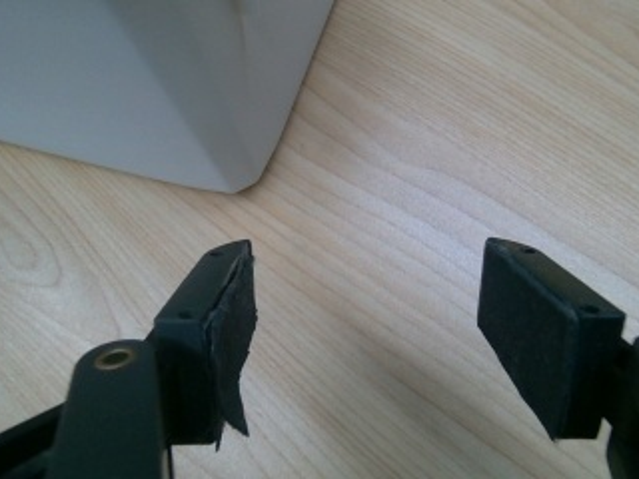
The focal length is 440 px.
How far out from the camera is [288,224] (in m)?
0.170

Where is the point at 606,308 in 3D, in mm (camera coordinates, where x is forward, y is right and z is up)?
(69, 47, -11)

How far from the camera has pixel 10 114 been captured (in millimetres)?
156

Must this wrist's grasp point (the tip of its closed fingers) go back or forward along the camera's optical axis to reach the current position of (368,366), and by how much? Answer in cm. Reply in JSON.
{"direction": "forward", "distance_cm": 3.7}

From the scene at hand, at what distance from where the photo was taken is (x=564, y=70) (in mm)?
181

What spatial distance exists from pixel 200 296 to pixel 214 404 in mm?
18

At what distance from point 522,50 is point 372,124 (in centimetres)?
7.5

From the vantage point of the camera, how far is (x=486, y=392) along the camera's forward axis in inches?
5.60

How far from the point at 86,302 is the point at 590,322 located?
165 mm

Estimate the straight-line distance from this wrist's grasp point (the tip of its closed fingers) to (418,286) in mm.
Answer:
51

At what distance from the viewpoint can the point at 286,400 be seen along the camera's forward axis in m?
0.148

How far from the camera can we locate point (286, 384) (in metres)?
0.150

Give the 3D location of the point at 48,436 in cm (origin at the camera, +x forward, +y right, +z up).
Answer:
(6.4, -3.9, -2.9)

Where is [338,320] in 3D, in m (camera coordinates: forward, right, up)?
(0.155, 0.007, -0.029)

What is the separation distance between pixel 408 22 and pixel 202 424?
0.625ft

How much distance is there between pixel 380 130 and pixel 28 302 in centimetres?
15.4

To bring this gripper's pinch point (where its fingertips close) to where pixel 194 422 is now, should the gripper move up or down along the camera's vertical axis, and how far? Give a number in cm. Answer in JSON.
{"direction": "down", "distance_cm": 2.3}

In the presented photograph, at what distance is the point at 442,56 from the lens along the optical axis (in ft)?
0.621

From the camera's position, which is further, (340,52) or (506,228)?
(340,52)

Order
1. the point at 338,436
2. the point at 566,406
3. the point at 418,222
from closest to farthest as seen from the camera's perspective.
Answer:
the point at 566,406
the point at 338,436
the point at 418,222

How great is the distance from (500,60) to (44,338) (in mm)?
215

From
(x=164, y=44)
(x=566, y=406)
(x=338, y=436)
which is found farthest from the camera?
(x=338, y=436)

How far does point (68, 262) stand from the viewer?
173 millimetres

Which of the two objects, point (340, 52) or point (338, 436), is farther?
point (340, 52)

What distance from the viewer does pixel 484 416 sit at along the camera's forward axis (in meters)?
0.140

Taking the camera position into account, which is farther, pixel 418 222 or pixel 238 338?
pixel 418 222

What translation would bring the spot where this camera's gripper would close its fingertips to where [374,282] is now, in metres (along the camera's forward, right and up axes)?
(0.047, 0.008, -0.009)
